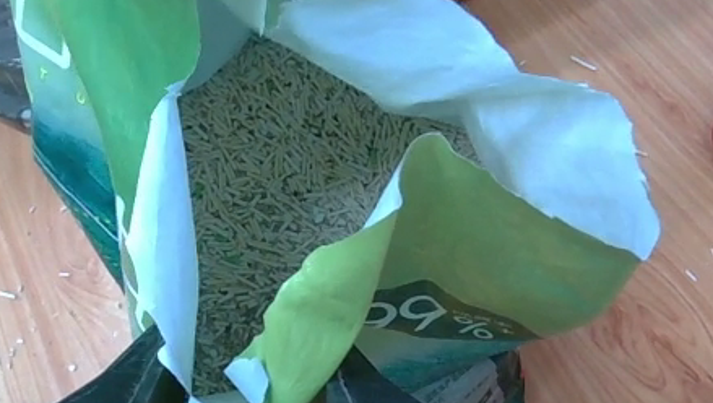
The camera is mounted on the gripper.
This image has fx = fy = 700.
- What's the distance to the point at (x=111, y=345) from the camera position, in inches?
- approx. 13.0 in
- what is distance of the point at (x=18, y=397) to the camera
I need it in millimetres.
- approx. 326 mm
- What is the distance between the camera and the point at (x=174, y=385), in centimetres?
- approx. 12.0 cm
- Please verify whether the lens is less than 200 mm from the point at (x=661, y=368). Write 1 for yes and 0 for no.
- 0
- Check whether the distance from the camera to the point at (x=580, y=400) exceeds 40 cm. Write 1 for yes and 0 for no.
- 0
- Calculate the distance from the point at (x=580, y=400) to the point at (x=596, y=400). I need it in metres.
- approx. 0.006 m
